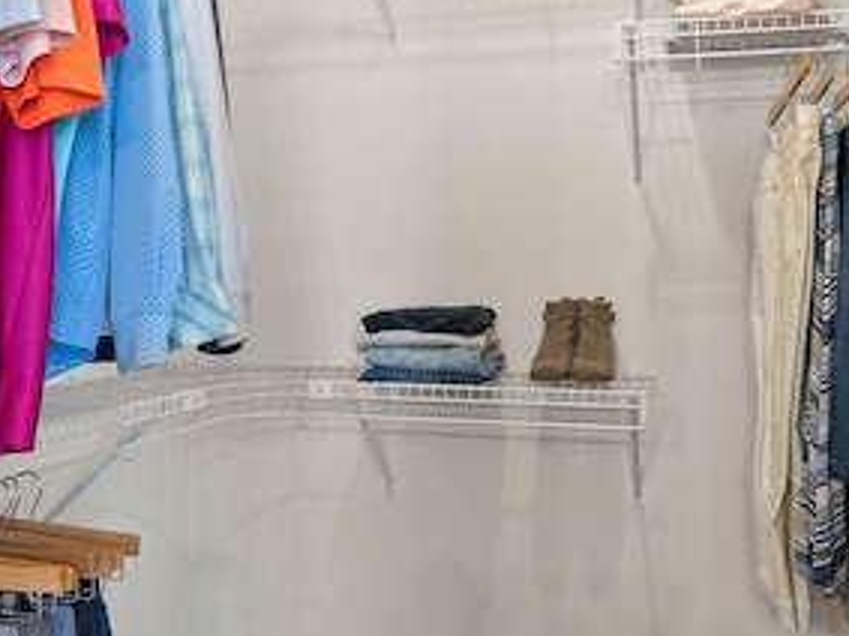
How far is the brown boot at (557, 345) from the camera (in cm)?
208.4
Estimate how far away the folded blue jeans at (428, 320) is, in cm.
208.6
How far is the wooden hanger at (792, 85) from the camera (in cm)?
185.6
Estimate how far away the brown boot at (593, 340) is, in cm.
207.4
